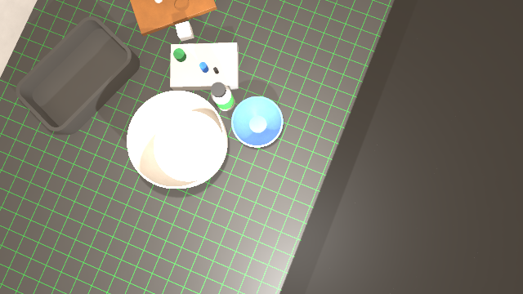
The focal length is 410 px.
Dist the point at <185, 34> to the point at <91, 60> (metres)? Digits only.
0.235
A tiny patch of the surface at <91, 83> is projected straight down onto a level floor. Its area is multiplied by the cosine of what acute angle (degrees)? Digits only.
0
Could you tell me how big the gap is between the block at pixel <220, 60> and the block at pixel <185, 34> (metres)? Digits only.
0.019
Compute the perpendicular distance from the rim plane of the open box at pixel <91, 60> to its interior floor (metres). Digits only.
0.048
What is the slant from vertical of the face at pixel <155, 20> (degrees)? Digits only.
90
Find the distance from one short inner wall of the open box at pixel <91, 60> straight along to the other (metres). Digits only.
0.238
